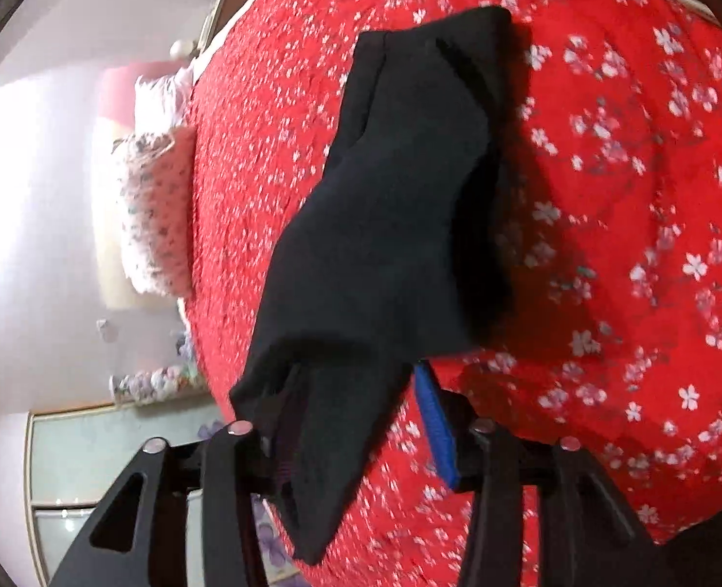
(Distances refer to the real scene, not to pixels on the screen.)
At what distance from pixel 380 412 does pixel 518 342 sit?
0.102m

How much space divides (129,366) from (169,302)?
0.738 meters

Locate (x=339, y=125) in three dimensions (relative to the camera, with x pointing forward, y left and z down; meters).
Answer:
(0.195, 0.016, -0.123)

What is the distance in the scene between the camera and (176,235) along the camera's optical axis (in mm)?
954

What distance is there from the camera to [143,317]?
1.699 metres

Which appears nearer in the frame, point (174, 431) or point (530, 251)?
point (530, 251)

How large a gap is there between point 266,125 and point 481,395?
1.239 feet

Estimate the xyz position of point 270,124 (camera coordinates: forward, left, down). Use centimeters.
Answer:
(31.9, 11.2, -21.0)

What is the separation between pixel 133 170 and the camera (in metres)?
0.759

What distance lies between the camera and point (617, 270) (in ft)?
0.252

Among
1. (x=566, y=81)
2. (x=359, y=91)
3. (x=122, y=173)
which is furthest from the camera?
(x=122, y=173)

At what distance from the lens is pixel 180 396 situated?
1.966 meters

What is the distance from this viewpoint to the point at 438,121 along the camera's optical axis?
116mm

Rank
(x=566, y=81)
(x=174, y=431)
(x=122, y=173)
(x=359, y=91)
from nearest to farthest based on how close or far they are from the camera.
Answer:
(x=566, y=81)
(x=359, y=91)
(x=122, y=173)
(x=174, y=431)

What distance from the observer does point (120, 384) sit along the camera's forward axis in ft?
5.424

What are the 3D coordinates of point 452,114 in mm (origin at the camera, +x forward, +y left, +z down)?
(110, -40, -78)

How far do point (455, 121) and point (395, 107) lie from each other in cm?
4.6

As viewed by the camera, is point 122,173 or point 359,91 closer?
point 359,91

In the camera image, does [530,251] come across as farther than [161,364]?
No

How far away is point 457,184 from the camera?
11.1 centimetres

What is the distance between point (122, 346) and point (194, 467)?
238.1 centimetres

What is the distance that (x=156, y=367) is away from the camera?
1.916 m

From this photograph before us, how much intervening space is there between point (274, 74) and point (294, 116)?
104 millimetres
